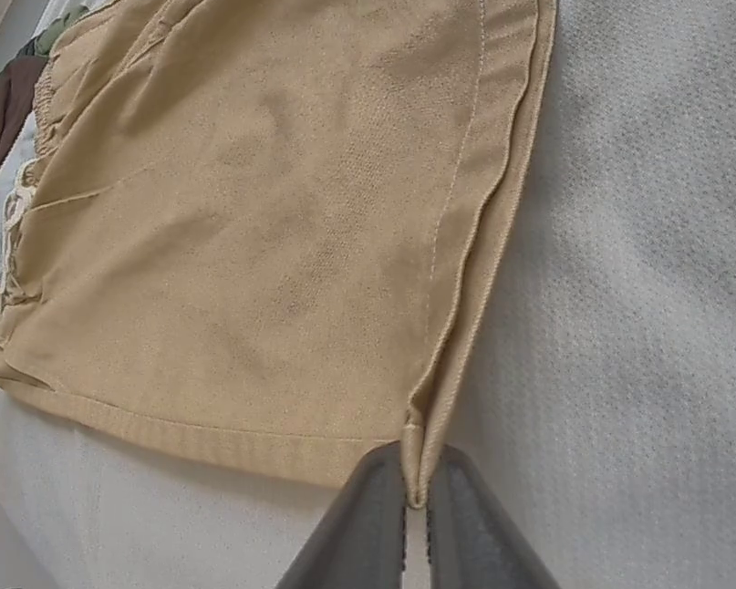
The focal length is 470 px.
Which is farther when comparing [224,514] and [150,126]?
[150,126]

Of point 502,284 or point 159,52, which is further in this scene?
point 159,52

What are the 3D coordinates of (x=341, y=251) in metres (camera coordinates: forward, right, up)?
(0.149, -0.008, 0.013)

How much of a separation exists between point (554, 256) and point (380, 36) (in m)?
0.101

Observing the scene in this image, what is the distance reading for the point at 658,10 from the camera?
0.098 metres

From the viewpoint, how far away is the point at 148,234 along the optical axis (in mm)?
227

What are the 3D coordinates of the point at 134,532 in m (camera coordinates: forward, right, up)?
(0.227, -0.120, -0.126)

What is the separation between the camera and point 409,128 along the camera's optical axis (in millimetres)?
140

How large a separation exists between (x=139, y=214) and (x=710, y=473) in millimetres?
261

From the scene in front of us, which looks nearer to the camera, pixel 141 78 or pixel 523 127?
pixel 523 127

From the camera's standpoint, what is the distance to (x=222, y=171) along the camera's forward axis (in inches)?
7.84

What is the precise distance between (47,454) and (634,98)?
415 millimetres

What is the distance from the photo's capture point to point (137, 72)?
248 millimetres

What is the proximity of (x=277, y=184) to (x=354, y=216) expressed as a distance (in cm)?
4.3

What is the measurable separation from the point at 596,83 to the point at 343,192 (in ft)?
0.277

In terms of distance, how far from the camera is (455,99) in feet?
0.431

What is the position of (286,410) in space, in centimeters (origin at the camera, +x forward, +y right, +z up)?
(15.3, -2.6, -3.8)

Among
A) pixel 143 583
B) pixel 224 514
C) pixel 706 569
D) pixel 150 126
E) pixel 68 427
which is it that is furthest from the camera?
pixel 68 427

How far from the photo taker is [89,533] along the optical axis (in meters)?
0.262

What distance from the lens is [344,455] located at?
0.440 ft

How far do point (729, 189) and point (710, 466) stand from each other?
0.202 ft

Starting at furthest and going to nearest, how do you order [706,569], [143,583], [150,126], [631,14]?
[150,126] → [143,583] → [631,14] → [706,569]

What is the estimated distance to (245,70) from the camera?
0.666 feet
